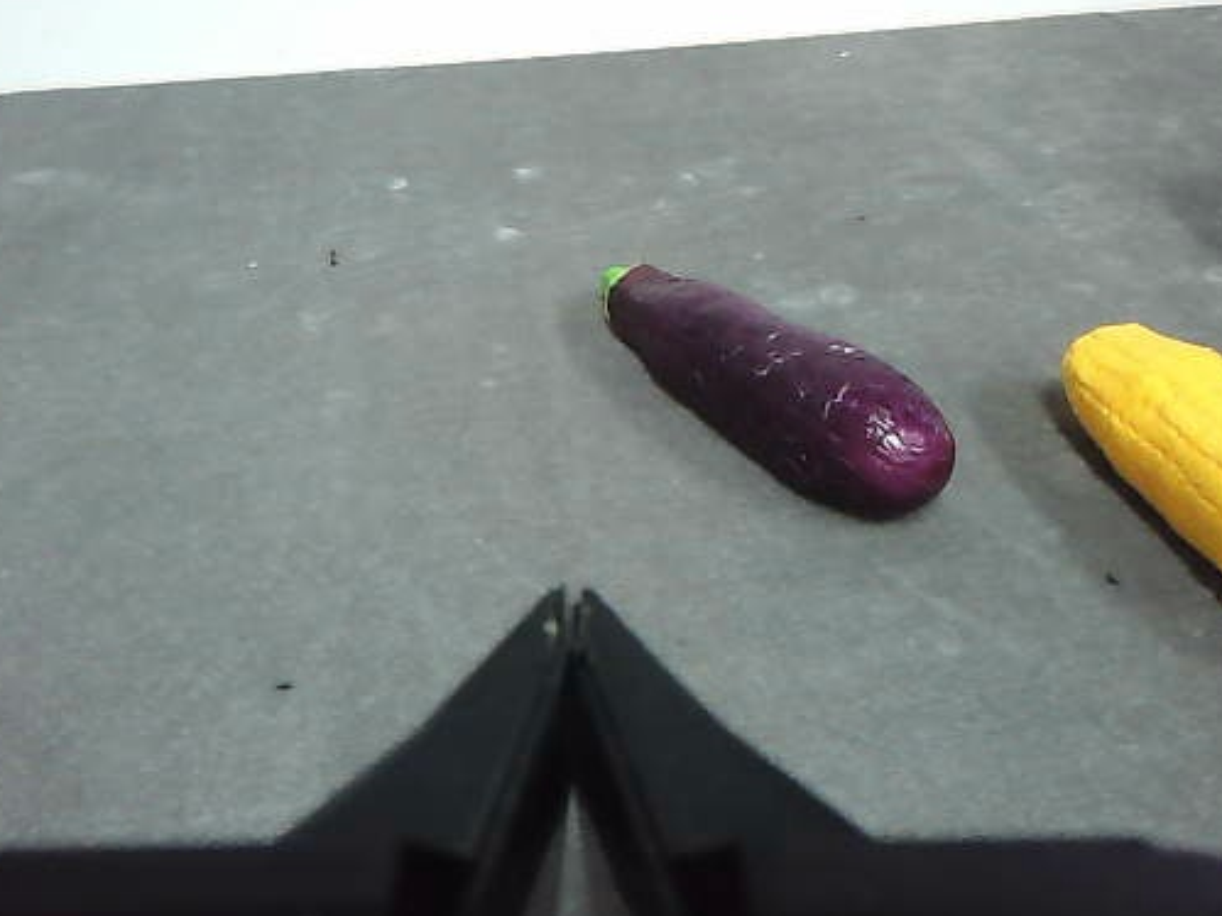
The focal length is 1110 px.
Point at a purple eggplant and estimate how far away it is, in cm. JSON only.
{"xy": [784, 390], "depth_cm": 32.5}
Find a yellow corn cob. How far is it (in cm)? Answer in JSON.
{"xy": [1213, 471], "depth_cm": 28.7}
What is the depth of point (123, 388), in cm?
39.4
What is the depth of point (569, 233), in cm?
49.2
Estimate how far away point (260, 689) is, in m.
0.274
